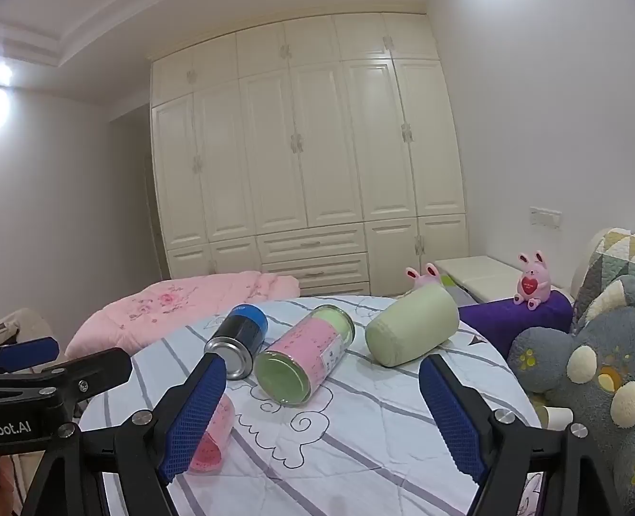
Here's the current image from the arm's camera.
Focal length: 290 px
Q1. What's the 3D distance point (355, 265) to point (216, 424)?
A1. 78.2 inches

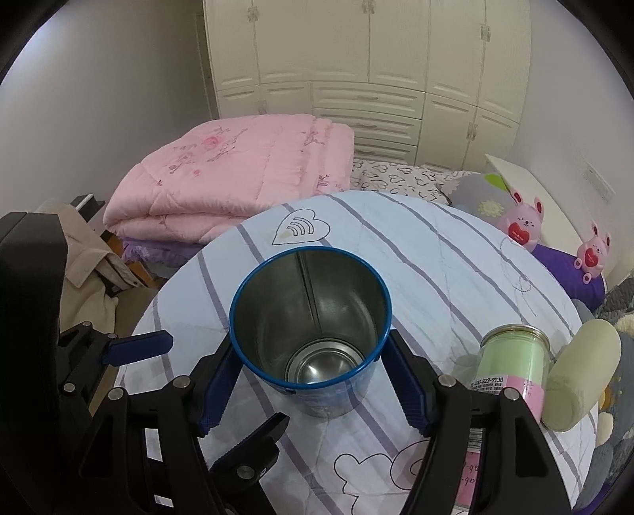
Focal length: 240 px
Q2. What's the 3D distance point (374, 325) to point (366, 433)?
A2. 3.8 inches

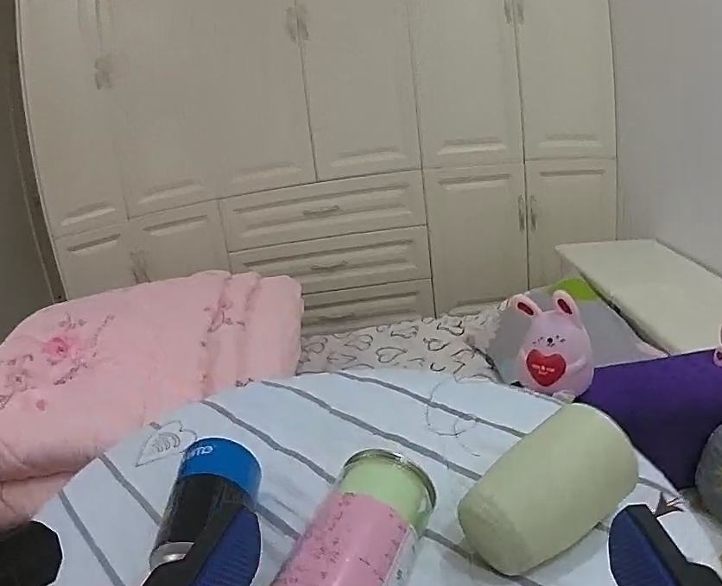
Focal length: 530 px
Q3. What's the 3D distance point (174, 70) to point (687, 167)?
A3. 72.5 inches

